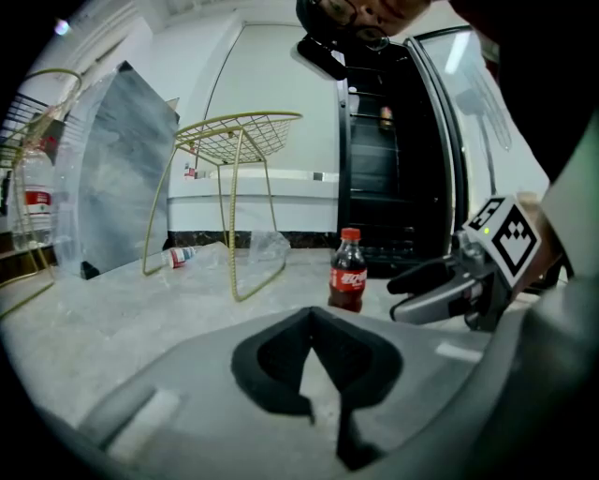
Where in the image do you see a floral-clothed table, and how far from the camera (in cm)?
Not in view.
Relative to the camera, is pixel column 343, row 249 nearer than pixel column 397, row 174? (Y/N)
Y.
Find a small bottle. Give the pixel, then the depth in cm.
column 181, row 255, 40.3 centimetres
